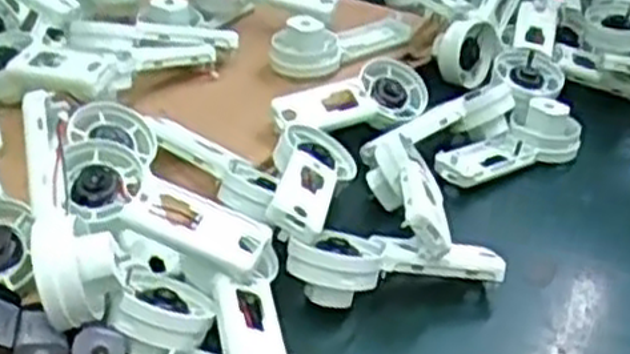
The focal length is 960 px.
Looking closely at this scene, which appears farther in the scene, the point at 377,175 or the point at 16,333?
the point at 377,175

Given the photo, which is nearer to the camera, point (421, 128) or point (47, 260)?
point (47, 260)

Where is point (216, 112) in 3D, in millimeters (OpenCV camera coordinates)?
(-52, -34, 509)

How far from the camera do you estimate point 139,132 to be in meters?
0.438

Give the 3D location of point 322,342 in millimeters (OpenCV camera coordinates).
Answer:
(3, 67, 386)

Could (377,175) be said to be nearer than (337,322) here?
No

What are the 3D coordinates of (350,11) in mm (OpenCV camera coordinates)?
(23, -105, 608)

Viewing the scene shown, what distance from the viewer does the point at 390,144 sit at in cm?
44.9

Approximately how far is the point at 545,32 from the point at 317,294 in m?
0.248

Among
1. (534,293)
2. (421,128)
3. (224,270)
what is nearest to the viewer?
(224,270)

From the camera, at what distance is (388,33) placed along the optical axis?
1.860 ft

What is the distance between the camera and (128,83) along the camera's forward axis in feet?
1.598

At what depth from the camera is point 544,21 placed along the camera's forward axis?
1.832ft

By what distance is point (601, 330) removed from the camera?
405 mm

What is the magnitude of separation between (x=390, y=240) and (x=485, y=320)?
56 mm

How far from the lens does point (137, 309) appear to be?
0.350 m

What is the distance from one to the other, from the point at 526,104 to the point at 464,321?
0.148 metres

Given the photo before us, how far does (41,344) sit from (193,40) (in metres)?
0.229

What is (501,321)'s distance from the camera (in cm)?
41.1

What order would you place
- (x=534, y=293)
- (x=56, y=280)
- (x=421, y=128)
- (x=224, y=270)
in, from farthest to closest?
1. (x=421, y=128)
2. (x=534, y=293)
3. (x=224, y=270)
4. (x=56, y=280)

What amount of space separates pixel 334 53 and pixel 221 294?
7.94 inches

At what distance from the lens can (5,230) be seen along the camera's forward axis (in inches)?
14.36

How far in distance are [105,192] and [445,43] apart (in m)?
0.247
